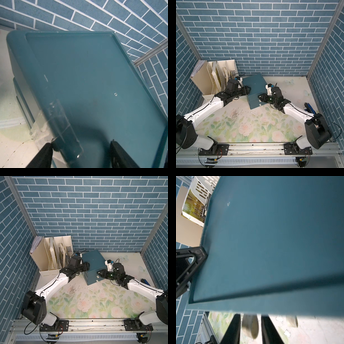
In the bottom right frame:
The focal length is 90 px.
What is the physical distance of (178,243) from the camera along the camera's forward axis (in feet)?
1.64

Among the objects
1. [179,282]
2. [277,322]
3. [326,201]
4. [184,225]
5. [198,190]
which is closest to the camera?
[326,201]

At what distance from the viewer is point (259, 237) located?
49mm

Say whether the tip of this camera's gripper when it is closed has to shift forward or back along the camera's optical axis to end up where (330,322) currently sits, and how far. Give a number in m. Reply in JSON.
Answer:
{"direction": "forward", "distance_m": 0.103}

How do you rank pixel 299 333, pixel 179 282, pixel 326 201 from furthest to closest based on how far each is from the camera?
pixel 299 333, pixel 179 282, pixel 326 201

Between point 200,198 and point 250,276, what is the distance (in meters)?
0.48

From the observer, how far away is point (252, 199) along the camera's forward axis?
0.07 metres

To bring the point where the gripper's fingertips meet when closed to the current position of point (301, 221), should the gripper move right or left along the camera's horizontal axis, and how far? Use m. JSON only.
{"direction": "right", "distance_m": 0.027}

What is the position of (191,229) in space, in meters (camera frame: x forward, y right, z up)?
(0.427, -0.336, 0.140)

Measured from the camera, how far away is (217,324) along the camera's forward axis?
45.8 centimetres

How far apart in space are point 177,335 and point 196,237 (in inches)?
22.77

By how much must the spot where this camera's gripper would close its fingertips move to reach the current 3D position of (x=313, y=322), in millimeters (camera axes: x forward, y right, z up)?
(119, 124, -69)

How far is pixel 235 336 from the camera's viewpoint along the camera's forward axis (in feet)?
0.20

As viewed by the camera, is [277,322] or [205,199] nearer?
[277,322]

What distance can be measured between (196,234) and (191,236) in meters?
0.03

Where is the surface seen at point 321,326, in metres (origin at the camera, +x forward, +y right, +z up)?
(0.202, 0.121, -0.125)

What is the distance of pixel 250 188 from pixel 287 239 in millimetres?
58

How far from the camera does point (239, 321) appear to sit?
0.244 ft

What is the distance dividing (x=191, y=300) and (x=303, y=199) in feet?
0.47

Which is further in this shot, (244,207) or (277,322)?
(277,322)

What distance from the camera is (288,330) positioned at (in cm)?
23.8

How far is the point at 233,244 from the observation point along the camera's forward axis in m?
0.07

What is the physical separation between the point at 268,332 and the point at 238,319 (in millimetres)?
25

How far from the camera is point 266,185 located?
0.196 feet

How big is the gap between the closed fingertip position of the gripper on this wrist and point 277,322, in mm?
206

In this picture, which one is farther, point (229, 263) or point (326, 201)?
point (229, 263)

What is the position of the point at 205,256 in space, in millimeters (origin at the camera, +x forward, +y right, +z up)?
(110, -69, 5)
